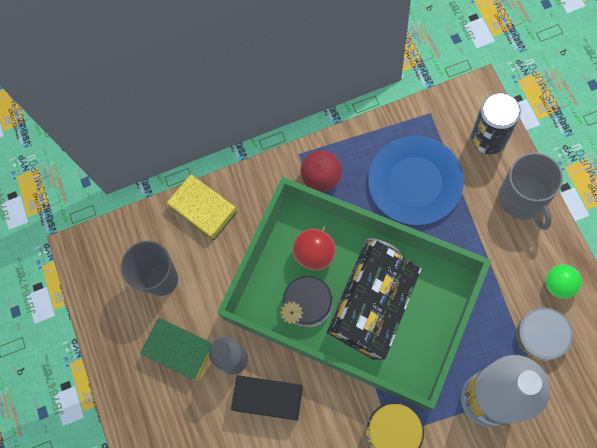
Euclidean the can at (310, 300)–the bottle at (506, 392) - 39 cm
the point at (452, 156) range from camera - 134 cm
camera range to the point at (399, 232) - 126 cm
distance camera to the point at (145, 250) - 126 cm
sensor-to-point at (527, 115) distance - 210 cm
which nearer the gear at (293, 315) vs the bottle at (506, 392) - the bottle
proximity winner the point at (340, 229) vs the point at (499, 9) - the point at (340, 229)
depth at the can at (310, 300) - 126 cm
